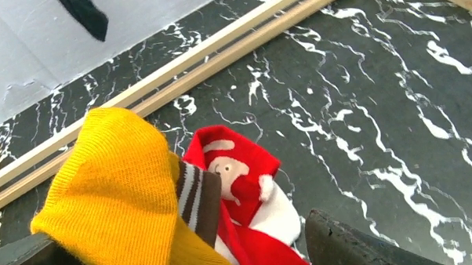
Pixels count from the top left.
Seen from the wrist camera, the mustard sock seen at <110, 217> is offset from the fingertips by 1.1 inches to the left.
